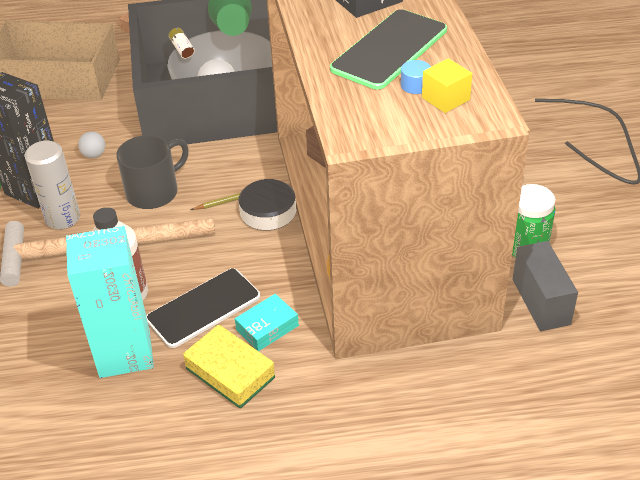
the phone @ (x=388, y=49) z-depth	3.9 feet
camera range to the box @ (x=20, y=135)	4.6 feet
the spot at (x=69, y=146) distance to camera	5.3 feet
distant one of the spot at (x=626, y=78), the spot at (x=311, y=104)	the spot at (x=626, y=78)
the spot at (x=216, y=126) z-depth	5.2 feet
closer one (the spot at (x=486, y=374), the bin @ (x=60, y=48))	the spot at (x=486, y=374)
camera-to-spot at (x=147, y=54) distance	5.8 feet
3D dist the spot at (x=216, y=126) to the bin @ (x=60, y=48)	1.3 feet
